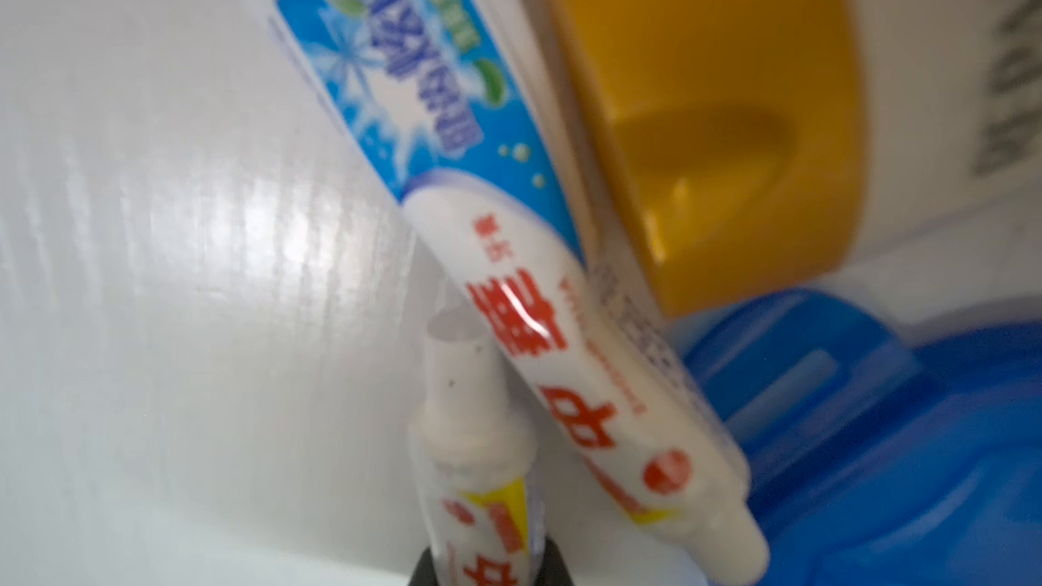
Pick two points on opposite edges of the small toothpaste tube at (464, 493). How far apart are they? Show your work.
Actual size ≈ 1.8 cm
Edge pixels: (420, 502), (535, 480)
Size in pixels = √((535 − 420)² + (502 − 480)²) = 117 px
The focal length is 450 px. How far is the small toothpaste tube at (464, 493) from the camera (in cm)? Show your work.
Depth = focal length × actual size / size in pixels = 450 × 1.8 / 117 = 6.9 cm
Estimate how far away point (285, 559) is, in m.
0.10
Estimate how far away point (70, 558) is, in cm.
9.8
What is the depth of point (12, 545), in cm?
9.6
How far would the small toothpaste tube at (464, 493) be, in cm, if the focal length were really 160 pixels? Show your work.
Depth = focal length × actual size / size in pixels = 160 × 1.8 / 117 = 2.5 cm
